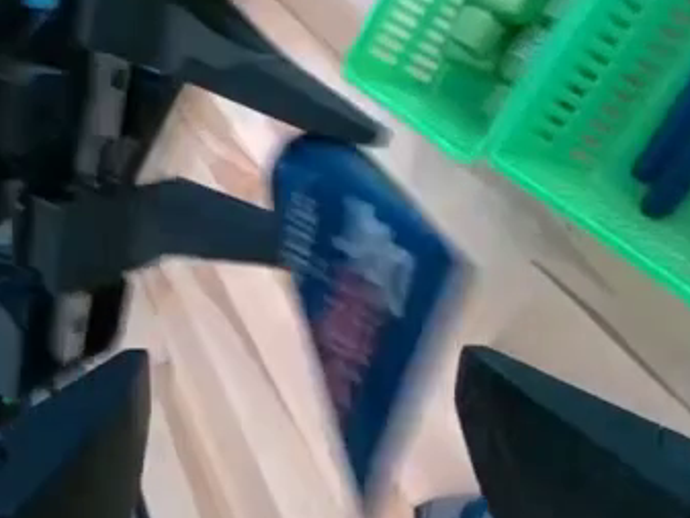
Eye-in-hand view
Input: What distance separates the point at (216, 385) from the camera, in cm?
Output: 49.3 centimetres
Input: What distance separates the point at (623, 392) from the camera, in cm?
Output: 28.5 centimetres
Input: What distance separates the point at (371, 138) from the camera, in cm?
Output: 16.2 centimetres
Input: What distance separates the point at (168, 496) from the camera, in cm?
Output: 51.2 centimetres
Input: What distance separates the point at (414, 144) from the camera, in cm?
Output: 39.2 centimetres
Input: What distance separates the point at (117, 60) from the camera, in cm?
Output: 18.3 centimetres
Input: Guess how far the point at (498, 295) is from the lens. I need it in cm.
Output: 33.5 centimetres
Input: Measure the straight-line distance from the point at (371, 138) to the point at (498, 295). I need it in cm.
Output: 19.2 centimetres
